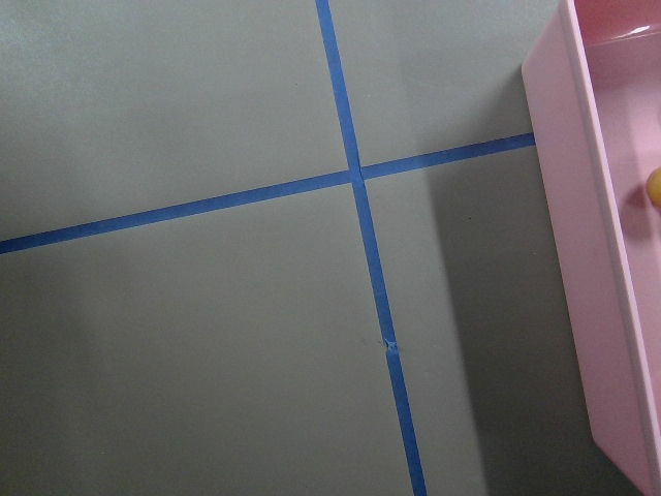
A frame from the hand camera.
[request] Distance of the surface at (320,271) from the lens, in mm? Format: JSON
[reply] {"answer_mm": 372}
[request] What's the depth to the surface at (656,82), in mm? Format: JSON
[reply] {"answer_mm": 357}
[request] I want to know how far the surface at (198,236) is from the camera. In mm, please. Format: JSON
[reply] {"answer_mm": 376}
